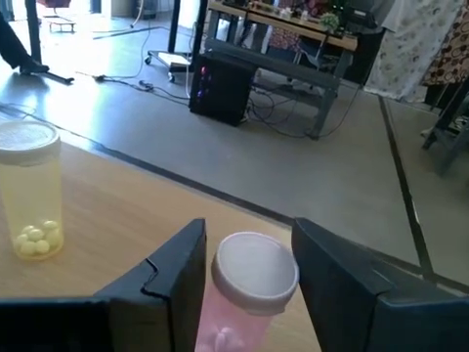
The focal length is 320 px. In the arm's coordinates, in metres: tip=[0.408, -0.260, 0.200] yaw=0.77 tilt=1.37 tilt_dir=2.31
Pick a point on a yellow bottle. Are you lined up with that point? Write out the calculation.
Yellow bottle: at (24, 189)
Going straight down, the gripper lands at: (225, 327)
Offset right in the picture ≈ -0.092 m
Offset up in the picture ≈ 0.023 m
Picture right, in the arm's axes = (cos(yaw), sin(yaw)) = (cos(0.77), sin(0.77)) = (0.718, 0.696)
Picture up, in the arm's axes = (-sin(yaw), cos(yaw)) = (-0.696, 0.718)
Move = offset right × picture right + offset up × picture up = -0.092 × (0.718, 0.696) + 0.023 × (-0.696, 0.718) = (-0.082, -0.048) m
Goal = tip + move = (0.408, -0.260) + (-0.082, -0.048) = (0.326, -0.308) m
Distance to move = √((-0.082)² + (-0.048)²) = 0.095 m
Lined up (within 0.02 m)? 0.095 ≥ 0.02, so no
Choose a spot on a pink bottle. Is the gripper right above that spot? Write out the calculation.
Pink bottle: at (241, 287)
Going straight down, the gripper lands at: (225, 327)
Offset right in the picture ≈ -0.005 m, ignoring height (the point only appears right of the landing spot because of the viewpoint)
Offset up in the picture ≈ -0.024 m, ignoring height (the point only appears above the landing spot because of the viewpoint)
Picture right, in the arm's axes = (cos(yaw), sin(yaw)) = (cos(0.77), sin(0.77)) = (0.718, 0.696)
Picture up, in the arm's axes = (-sin(yaw), cos(yaw)) = (-0.696, 0.718)
Move = offset right × picture right + offset up × picture up = -0.005 × (0.718, 0.696) + (-0.024) × (-0.696, 0.718) = (0.013, -0.021) m
Goal = tip + move = (0.408, -0.260) + (0.013, -0.021) = (0.421, -0.281) m
Distance to move = √(0.013² + (-0.021)²) = 0.025 m
Lined up (within 0.02 m)? 0.025 ≥ 0.02, so no
